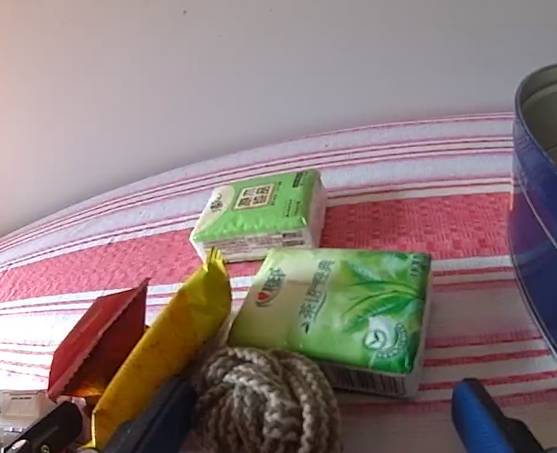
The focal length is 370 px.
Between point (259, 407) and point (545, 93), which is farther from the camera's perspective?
point (545, 93)

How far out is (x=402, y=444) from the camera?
100 mm

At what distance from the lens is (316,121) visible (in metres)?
0.295

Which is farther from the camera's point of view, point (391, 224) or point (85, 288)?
point (85, 288)

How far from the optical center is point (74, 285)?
0.803 ft

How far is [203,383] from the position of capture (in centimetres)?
10.9

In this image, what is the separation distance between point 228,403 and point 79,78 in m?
0.326

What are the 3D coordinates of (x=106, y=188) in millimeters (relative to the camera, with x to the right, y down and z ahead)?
(-191, -48, 377)

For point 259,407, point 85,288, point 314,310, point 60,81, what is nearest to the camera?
point 259,407

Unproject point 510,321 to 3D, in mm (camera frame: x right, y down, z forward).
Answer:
(92, 35, 120)

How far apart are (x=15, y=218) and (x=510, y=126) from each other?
58.7 cm

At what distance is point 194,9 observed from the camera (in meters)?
0.246

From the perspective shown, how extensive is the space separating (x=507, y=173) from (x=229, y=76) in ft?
0.714

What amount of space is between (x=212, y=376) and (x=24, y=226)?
47.8cm

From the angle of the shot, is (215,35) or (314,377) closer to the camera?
(314,377)

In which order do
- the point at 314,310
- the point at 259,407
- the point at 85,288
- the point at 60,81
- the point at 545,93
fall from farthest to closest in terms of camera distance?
1. the point at 60,81
2. the point at 85,288
3. the point at 545,93
4. the point at 314,310
5. the point at 259,407

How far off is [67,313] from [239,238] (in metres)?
0.145

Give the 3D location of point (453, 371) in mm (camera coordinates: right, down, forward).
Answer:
(63, 51, 114)

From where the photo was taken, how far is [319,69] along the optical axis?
10.49 inches

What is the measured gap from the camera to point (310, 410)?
9.3cm

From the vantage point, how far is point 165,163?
346 millimetres

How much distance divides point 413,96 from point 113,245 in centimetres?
26.0

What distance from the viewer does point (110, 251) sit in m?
0.262
